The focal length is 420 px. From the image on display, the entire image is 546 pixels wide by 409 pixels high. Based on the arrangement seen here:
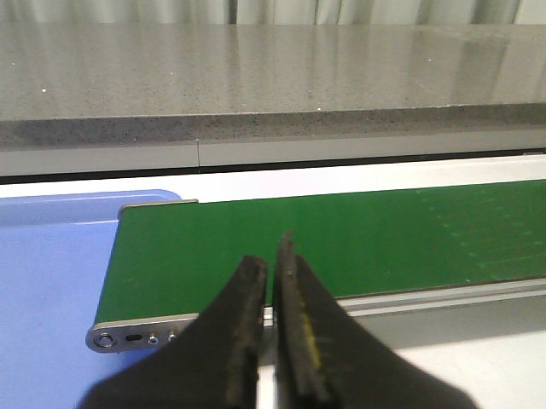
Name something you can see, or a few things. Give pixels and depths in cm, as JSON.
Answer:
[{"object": "blue tray", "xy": [51, 273], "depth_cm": 43.4}]

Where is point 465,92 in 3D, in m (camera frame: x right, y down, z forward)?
(0.317, -0.154, 0.697)

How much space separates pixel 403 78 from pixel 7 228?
2.151 ft

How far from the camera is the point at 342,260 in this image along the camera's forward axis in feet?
1.212

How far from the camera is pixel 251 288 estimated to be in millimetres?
96

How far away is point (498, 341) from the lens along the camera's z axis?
1.270 feet

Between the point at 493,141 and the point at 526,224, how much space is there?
31.0cm

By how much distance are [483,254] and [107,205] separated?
412mm

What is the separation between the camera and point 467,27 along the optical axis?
3.857ft

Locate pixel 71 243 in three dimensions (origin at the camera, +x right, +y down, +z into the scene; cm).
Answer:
(-22.8, 6.5, 47.5)

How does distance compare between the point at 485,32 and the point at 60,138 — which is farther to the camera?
the point at 485,32

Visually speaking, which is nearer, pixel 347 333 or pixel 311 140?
pixel 347 333

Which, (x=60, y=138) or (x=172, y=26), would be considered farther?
(x=172, y=26)

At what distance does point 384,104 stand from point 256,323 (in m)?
0.604

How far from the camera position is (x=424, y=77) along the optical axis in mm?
772

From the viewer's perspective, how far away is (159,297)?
32.8cm

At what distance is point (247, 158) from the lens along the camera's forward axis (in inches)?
24.91

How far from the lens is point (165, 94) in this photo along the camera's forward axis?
651mm
